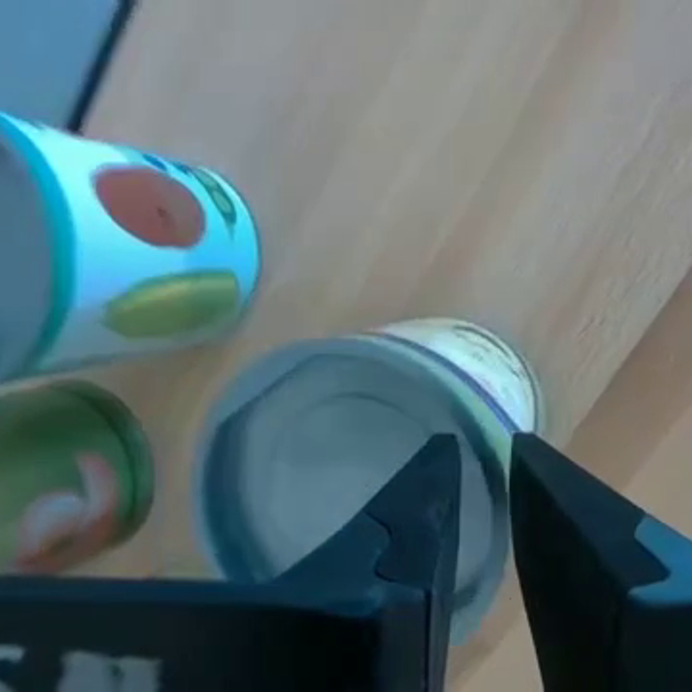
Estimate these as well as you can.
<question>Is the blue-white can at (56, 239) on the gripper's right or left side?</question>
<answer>left</answer>
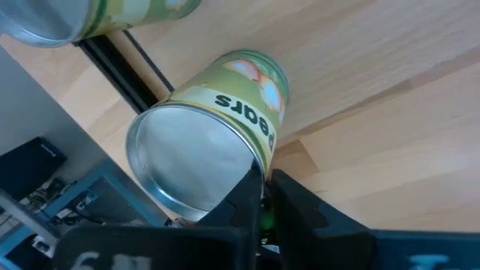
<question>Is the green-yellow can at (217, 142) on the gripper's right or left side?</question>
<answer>left</answer>
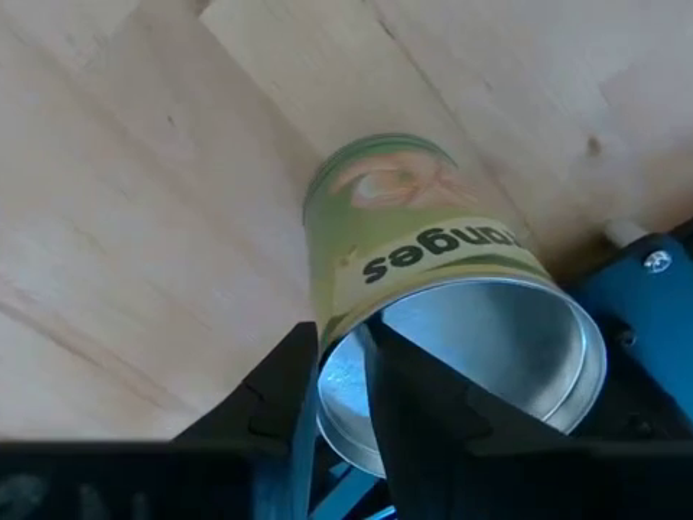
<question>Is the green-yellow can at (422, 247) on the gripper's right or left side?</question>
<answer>right</answer>
